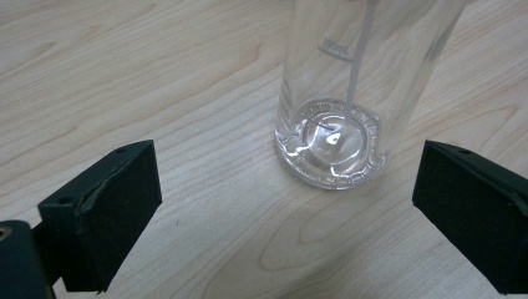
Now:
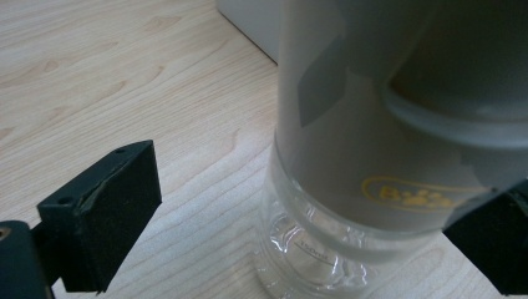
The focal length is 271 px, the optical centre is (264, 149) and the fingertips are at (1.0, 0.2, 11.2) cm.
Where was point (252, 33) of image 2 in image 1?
out of view
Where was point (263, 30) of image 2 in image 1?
out of view
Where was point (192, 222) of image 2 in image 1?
[217, 116]
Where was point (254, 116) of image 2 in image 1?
[278, 32]
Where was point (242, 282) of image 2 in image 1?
[265, 162]
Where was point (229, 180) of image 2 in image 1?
[253, 83]
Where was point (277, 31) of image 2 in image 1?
out of view
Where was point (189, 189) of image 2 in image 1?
[216, 90]
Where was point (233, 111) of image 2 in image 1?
[257, 28]
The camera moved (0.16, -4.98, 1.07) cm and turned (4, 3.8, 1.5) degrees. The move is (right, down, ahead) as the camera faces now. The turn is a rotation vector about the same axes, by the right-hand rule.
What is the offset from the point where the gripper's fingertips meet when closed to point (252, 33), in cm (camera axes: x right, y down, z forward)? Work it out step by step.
In image 1: out of view, so can't triangulate
Estimated depth ≈ 24.1 cm
Right of the camera = (x − centre x) × depth / focal length = (252 − 264) × 24.1 / 271 = -1.1 cm
Down from the camera = (y − centre y) × depth / focal length = (33 − 149) × 24.1 / 271 = -10.3 cm
From the fingertips = (right, down, depth) − fingertips = (-1.1, -10.3, 24.1) − (1.0, 0.2, 11.2) = (-2.1, -10.5, 12.9) cm
Between the fingers? no
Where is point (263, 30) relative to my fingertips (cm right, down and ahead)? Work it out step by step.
In image 1: out of view, so can't triangulate
Estimated depth ≈ 22.6 cm
Right of the camera = (x − centre x) × depth / focal length = (263 − 264) × 22.6 / 271 = -0.1 cm
Down from the camera = (y − centre y) × depth / focal length = (30 − 149) × 22.6 / 271 = -9.9 cm
From the fingertips = (right, down, depth) − fingertips = (-0.1, -9.9, 22.6) − (1.0, 0.2, 11.2) = (-1.1, -10.1, 11.4) cm
Between the fingers? no
